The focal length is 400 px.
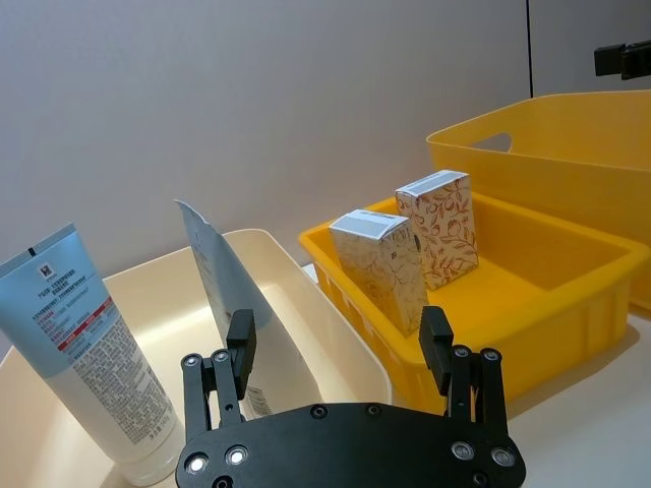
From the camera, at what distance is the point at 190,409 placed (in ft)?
0.461

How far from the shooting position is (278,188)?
481 millimetres

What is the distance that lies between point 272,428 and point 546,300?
0.608ft

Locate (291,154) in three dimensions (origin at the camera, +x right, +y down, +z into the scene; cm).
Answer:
(-3.9, -10.8, 47.4)

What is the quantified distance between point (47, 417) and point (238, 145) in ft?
1.035

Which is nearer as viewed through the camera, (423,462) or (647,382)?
(423,462)

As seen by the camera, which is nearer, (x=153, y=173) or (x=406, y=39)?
(x=153, y=173)

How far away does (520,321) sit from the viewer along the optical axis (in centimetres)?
22.2

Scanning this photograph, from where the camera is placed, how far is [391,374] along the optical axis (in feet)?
0.907

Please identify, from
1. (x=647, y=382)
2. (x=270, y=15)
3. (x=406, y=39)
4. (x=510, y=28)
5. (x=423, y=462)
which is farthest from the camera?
(x=510, y=28)

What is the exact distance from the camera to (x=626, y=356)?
26.9cm

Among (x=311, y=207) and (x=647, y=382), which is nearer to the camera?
(x=647, y=382)

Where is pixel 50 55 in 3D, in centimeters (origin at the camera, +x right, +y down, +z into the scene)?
(-25.3, -17.6, 36.6)

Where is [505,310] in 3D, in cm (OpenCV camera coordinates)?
(15.4, 5.5, 34.0)

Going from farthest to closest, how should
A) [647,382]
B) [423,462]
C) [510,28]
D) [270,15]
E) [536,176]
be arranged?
[510,28] → [270,15] → [536,176] → [647,382] → [423,462]

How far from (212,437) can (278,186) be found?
1.265 feet

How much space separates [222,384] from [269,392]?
8.8 cm

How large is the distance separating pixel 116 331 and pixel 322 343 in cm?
15.6

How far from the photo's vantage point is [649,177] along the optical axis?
0.809 ft

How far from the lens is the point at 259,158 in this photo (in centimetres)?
46.2

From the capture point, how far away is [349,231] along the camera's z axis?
32.0 centimetres

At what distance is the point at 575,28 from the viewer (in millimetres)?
557

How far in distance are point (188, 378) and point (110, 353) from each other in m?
0.130
